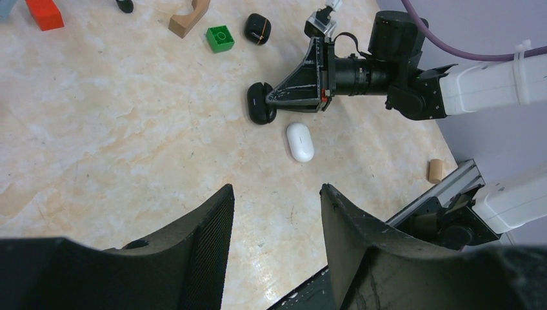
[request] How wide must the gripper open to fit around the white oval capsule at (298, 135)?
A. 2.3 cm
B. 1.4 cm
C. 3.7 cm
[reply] C
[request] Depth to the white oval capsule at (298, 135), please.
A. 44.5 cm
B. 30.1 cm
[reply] A
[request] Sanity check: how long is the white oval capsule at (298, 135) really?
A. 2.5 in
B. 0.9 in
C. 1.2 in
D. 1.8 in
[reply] A
